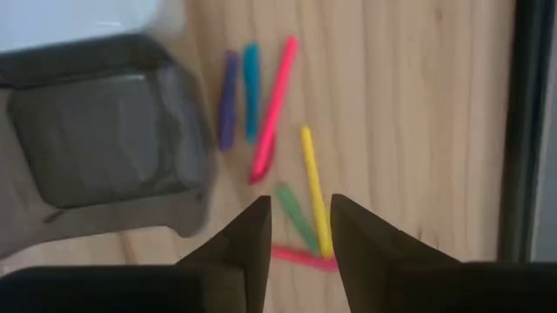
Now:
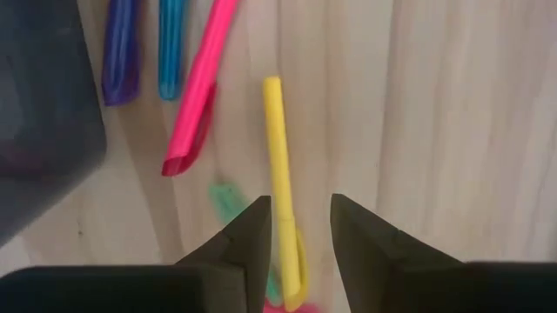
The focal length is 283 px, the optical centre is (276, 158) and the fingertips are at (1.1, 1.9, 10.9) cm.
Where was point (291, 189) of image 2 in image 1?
[320, 187]
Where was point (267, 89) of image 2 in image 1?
[302, 133]
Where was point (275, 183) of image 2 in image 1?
[310, 184]
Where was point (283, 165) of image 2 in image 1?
[315, 174]
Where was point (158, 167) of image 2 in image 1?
[245, 181]
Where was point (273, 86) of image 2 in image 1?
[305, 131]
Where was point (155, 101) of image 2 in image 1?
[244, 145]
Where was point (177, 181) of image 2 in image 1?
[256, 187]
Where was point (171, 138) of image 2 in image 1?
[252, 165]
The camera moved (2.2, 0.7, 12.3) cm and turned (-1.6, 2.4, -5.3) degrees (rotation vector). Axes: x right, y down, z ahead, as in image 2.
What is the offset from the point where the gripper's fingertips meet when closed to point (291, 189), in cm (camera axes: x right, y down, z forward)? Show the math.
In image 1: (320, 187)
Lens distortion: small, but there's too little parallax to triangulate reliably
Depth by eye ≈ 16.4 cm
Right of the camera = (x − centre x) × depth ÷ focal length = (291 − 276) × 16.4 ÷ 283 = 0.9 cm
Down from the camera = (y − centre y) × depth ÷ focal length = (189 − 158) × 16.4 ÷ 283 = 1.8 cm
Offset = (right, down, depth) − fingertips = (0.9, 1.8, 16.4) − (1.1, 1.9, 10.9) = (-0.2, -0.1, 5.5) cm
Between the fingers? no
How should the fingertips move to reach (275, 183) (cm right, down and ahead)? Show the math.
In image 1: (310, 184)
Lens distortion: small, but there's too little parallax to triangulate reliably
Depth by eye ≈ 15.2 cm
Right of the camera = (x − centre x) × depth ÷ focal length = (275 − 276) × 15.2 ÷ 283 = -0.1 cm
Down from the camera = (y − centre y) × depth ÷ focal length = (183 − 158) × 15.2 ÷ 283 = 1.3 cm
Offset = (right, down, depth) − fingertips = (-0.1, 1.3, 15.2) − (1.1, 1.9, 10.9) = (-1.2, -0.6, 4.3) cm
Between the fingers? no
